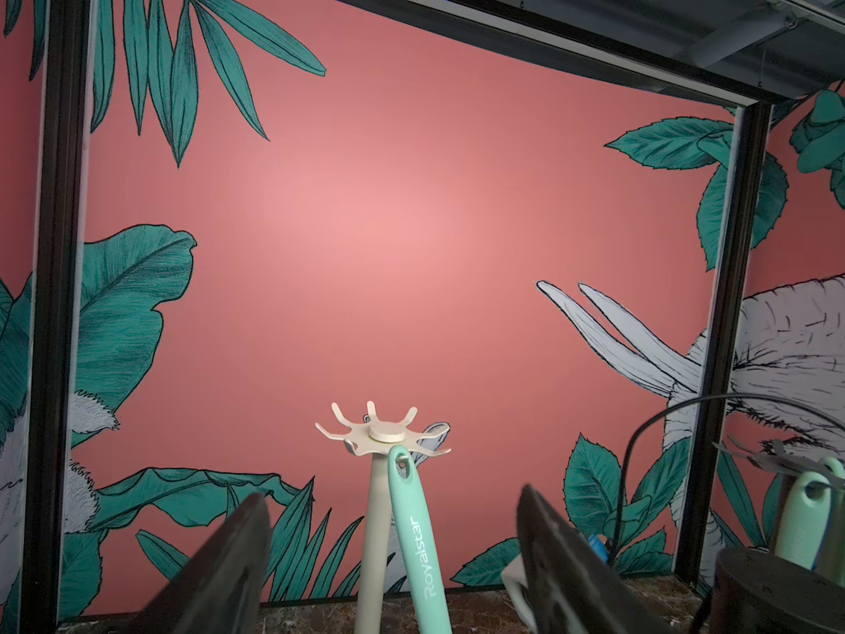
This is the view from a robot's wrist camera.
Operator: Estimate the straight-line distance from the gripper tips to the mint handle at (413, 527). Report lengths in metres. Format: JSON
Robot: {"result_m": 0.118}
